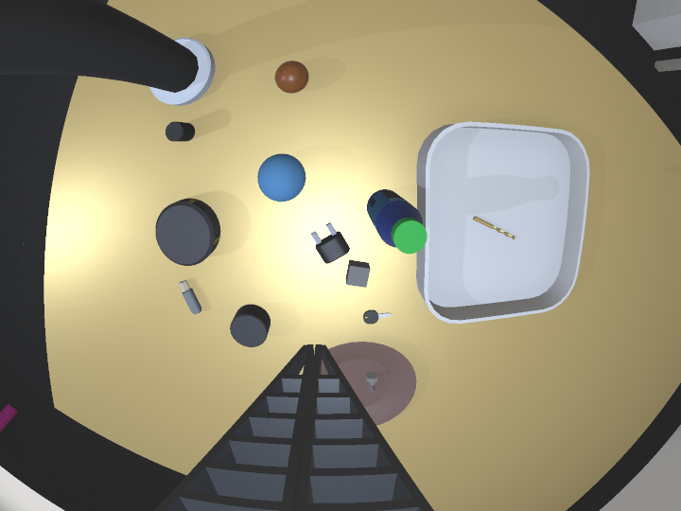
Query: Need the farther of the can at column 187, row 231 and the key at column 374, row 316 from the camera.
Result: The key
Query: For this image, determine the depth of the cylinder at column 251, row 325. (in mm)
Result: 441 mm
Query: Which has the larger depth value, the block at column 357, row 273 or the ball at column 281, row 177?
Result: The block
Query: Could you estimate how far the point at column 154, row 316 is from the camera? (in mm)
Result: 472 mm
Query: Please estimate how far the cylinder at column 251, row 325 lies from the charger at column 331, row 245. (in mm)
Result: 155 mm
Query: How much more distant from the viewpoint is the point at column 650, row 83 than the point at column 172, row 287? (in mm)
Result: 638 mm
